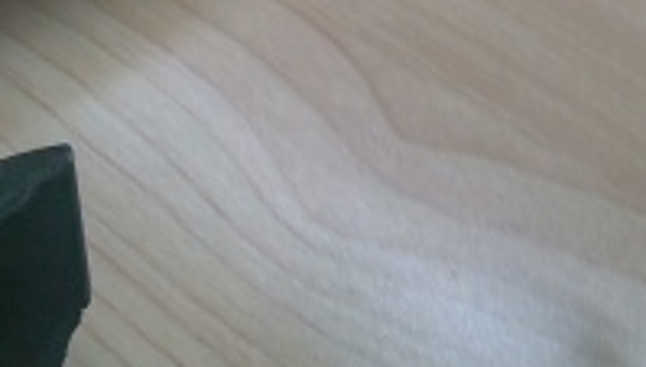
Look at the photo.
the spot at (391, 332) observed depth (cm): 12.9
the spot at (147, 40) distance to camera (cm): 15.6
point-to-point distance the spot at (400, 267)–the spot at (508, 95) (cm): 4.4
the spot at (121, 261) depth value (cm): 13.6
depth at the spot at (407, 290) (cm): 13.1
